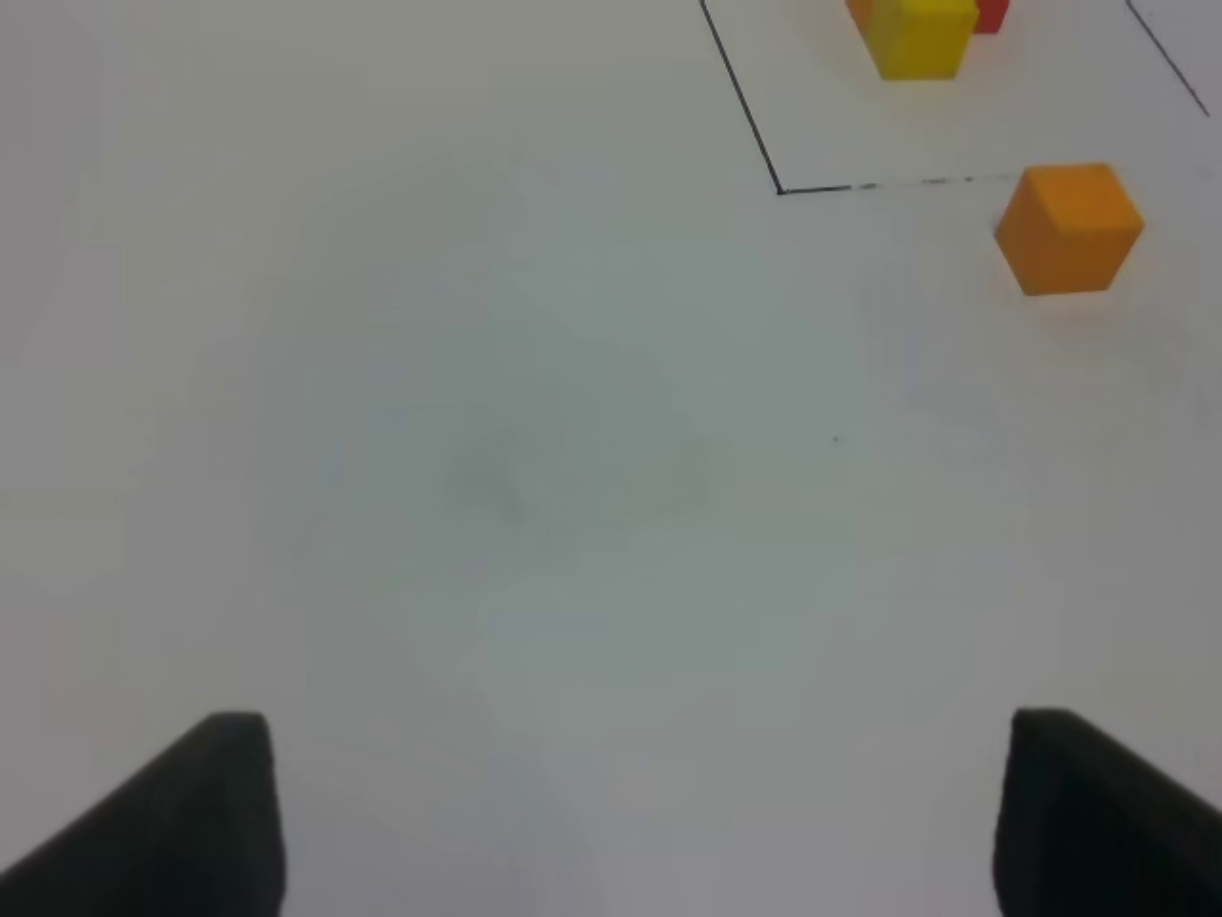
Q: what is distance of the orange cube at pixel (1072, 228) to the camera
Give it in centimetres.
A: 48.3 centimetres or so.
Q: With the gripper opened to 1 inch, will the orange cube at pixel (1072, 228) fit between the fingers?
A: no
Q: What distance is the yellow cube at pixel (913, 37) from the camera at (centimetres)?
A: Close to 58.6 centimetres.
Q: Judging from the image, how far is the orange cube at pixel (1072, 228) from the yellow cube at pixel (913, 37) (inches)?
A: Roughly 6.3 inches in a straight line.
